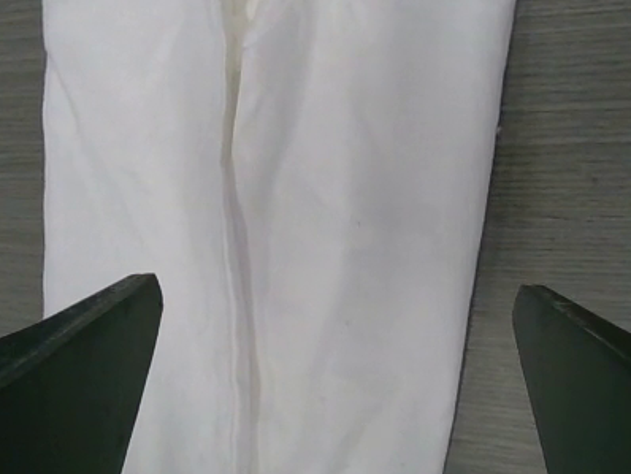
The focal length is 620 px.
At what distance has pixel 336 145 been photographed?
27.3 cm

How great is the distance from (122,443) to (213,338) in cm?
18.1

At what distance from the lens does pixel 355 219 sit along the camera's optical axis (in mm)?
269

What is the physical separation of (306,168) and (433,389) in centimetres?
11.3

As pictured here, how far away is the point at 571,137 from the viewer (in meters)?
0.246

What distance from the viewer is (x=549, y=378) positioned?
0.403 ft

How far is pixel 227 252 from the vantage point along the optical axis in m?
0.287

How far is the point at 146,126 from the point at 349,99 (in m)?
0.099

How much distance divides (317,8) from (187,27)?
6.0 centimetres

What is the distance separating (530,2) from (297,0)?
0.099m

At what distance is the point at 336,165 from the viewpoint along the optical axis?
27.3 cm

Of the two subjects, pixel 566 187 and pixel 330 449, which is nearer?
pixel 566 187

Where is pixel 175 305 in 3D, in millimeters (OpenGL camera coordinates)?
(-67, -33, -303)

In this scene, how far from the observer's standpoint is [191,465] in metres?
0.324

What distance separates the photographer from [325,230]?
274mm

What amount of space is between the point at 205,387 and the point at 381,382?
0.091 m

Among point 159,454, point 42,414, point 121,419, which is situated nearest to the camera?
point 42,414

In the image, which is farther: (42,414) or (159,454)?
(159,454)

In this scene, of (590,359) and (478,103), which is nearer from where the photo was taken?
(590,359)

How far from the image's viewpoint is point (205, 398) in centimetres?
31.7

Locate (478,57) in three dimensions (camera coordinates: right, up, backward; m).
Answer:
(0.067, 0.074, -0.250)

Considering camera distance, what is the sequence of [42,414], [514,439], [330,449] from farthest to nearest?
[330,449] → [514,439] → [42,414]

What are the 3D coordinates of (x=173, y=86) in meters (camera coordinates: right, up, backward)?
(-0.065, 0.070, -0.288)
